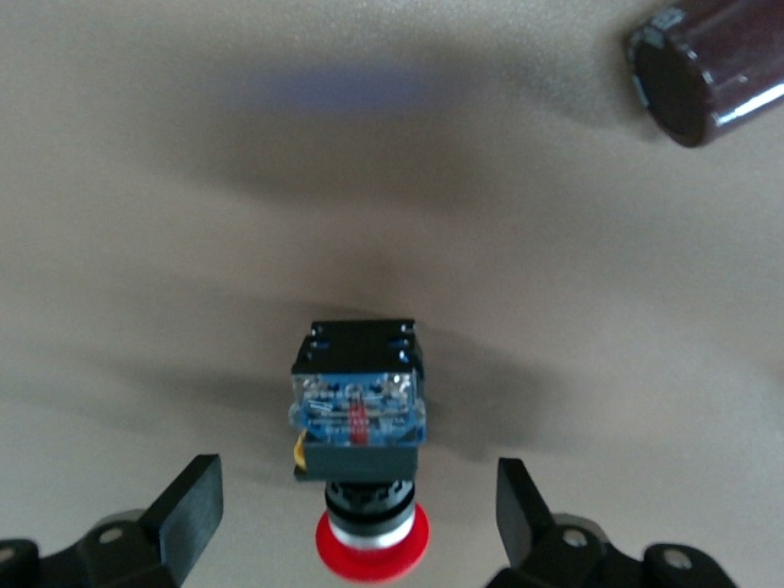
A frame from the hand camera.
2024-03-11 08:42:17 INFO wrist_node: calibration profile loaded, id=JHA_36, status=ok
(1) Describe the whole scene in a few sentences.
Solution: A push-button switch with a red cap, a black collar and a clear and black body lies on a plain pale surface between two black gripper fingers. A dark brown, shiny cylindrical object is partly visible in the top right corner. Soft shadows and a faint bluish patch show on the surface.
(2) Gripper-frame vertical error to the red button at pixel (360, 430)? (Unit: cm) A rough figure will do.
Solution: 3 up
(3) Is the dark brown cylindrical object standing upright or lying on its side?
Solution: It appears to be lying on its side.
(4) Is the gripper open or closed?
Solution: It is open.
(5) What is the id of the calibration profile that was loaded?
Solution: JHA_36
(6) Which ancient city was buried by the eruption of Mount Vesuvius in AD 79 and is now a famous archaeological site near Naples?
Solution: The city was Pompeii.
